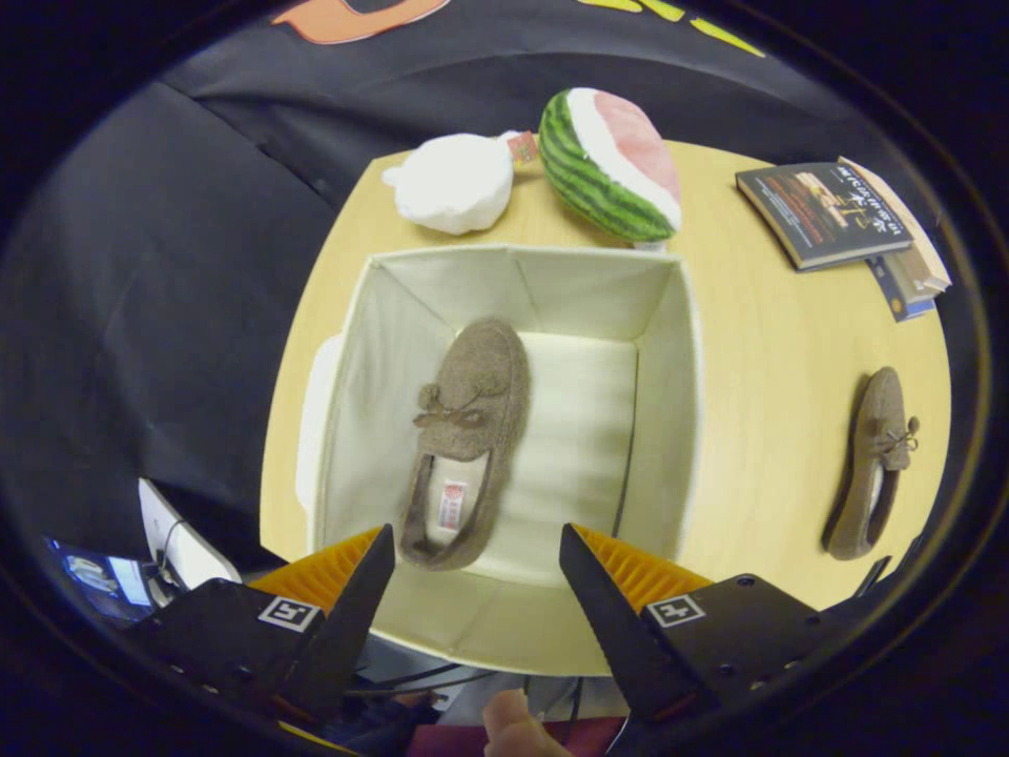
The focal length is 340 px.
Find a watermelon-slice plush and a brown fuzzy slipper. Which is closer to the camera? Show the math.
Watermelon-slice plush: pixel (610, 171), depth ≈ 23.3 cm
Brown fuzzy slipper: pixel (474, 401), depth ≈ 26.1 cm
Compare the depths: 23.3 < 26.1
Answer: watermelon-slice plush
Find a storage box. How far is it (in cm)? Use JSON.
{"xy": [596, 306], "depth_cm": 22.9}
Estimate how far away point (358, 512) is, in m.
0.204
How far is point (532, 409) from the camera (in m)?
0.303
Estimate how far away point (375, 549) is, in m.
0.114
